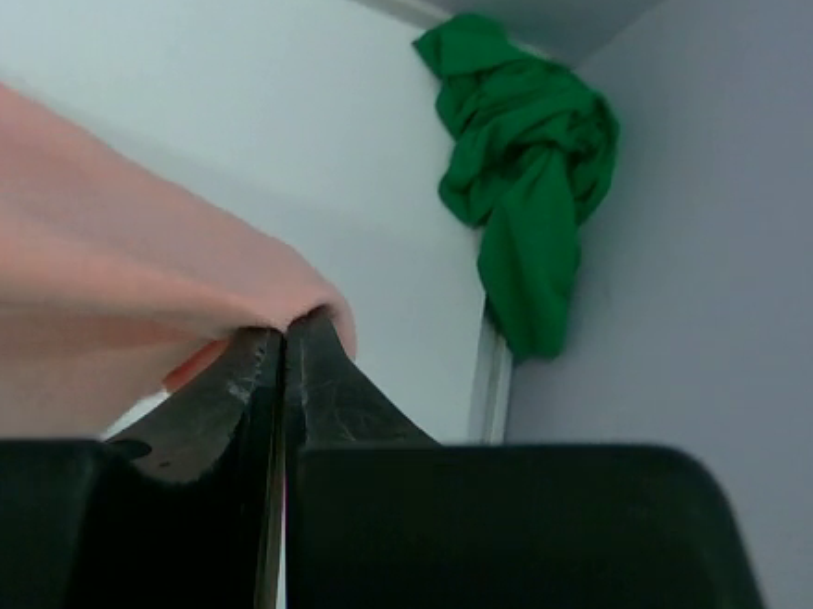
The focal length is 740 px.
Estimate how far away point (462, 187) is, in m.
0.629
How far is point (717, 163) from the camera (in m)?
0.512
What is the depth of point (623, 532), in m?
0.031
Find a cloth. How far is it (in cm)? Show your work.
Pixel: (534, 134)
Endpoints: (509, 41), (560, 349)
Size in the image = sqrt((560 - 509)**2 + (349 - 41)**2) = 312 px
Real size ~ 27.0 cm
Distance = focal length * real size / size in the image = 740 * 27.0 / 312 = 64.0 cm
